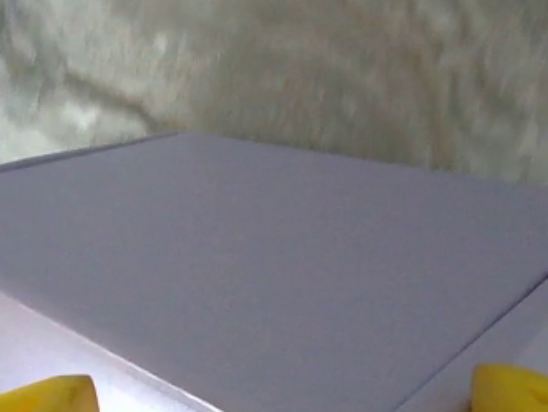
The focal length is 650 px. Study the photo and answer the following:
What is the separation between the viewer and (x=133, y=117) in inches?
14.48

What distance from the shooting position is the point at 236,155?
265 millimetres

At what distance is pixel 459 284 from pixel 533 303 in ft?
0.050

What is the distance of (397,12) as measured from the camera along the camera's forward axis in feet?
0.862

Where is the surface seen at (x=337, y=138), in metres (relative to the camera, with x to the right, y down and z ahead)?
(0.028, -0.030, 0.285)

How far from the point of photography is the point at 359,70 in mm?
276

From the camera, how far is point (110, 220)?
7.37 inches

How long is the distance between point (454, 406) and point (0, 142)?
0.425 meters

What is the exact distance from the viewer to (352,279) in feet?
0.471

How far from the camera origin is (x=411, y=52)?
0.854ft

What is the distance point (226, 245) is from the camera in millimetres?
166

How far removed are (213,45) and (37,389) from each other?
0.859ft

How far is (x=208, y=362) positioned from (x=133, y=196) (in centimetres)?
10.7

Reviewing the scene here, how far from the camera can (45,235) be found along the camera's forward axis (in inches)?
6.94

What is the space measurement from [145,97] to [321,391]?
285mm

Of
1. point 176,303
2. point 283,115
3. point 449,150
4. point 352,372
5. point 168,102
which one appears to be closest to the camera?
point 352,372

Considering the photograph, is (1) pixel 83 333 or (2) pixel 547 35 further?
(2) pixel 547 35

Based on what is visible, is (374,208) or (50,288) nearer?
(50,288)

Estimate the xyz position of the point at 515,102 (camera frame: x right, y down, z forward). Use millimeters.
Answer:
(89, -38, 236)

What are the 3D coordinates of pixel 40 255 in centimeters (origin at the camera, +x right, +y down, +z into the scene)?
(-5.8, 1.2, 16.2)

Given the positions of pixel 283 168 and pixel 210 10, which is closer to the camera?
pixel 283 168

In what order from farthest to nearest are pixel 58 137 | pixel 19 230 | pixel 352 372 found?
1. pixel 58 137
2. pixel 19 230
3. pixel 352 372

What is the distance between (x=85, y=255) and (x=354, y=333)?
0.074 meters
